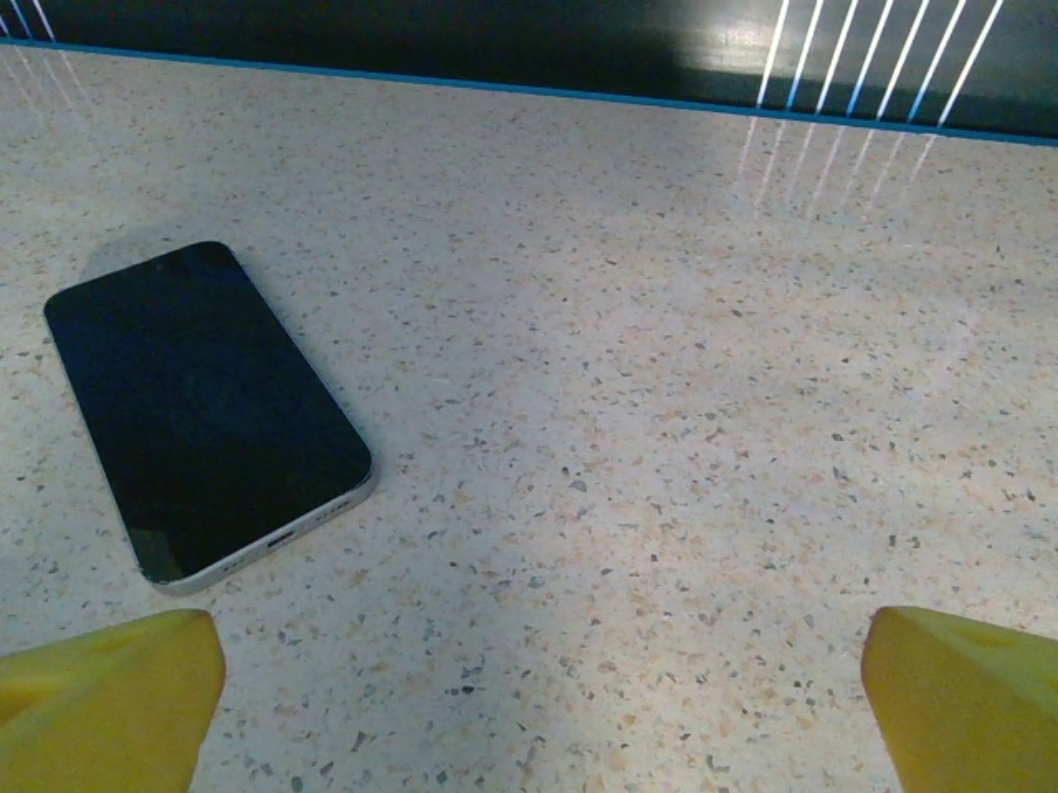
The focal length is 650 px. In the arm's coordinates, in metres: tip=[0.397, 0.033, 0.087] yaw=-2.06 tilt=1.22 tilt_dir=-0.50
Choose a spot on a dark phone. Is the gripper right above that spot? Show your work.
Dark phone: pixel (207, 413)
Going straight down, the gripper lands at: (528, 781)
Offset right in the image ~ -0.104 m
Offset up in the image ~ 0.102 m
Image right, in the arm's axes = (cos(yaw), sin(yaw)) = (cos(-2.06), sin(-2.06)) = (-0.470, -0.883)
Image up, in the arm's axes = (-sin(yaw), cos(yaw)) = (0.883, -0.470)
Move = offset right * image right + offset up * image up = -0.104 * (-0.470, -0.883) + 0.102 * (0.883, -0.470) = (0.139, 0.044) m
Goal = tip + move = (0.397, 0.033) + (0.139, 0.044) = (0.536, 0.077) m
Distance to move = sqrt(0.139**2 + 0.044**2) = 0.146 m
Lined up (within 0.02 m)? 0.146 >= 0.02, so no
